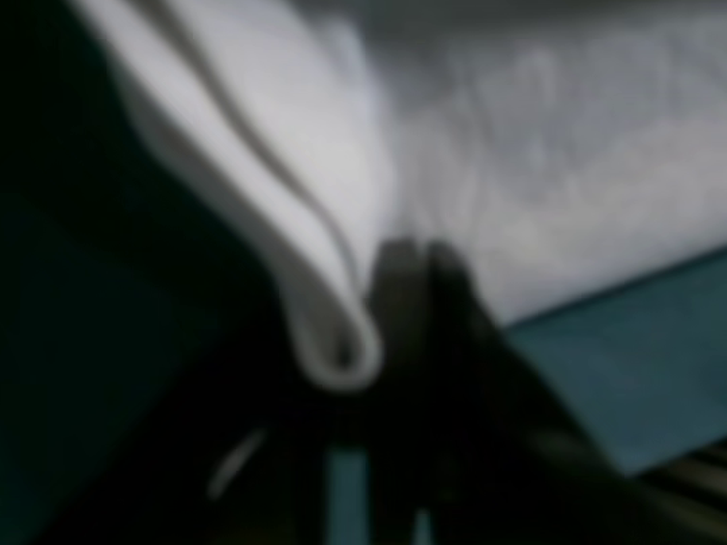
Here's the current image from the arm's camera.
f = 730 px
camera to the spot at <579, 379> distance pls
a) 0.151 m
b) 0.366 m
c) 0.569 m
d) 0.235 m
a) 0.151 m
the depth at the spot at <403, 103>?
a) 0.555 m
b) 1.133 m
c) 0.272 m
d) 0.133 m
d) 0.133 m
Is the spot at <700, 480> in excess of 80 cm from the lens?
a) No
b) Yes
a) No
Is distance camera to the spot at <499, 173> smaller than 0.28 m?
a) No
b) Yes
b) Yes
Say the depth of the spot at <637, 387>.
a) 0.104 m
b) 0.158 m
b) 0.158 m
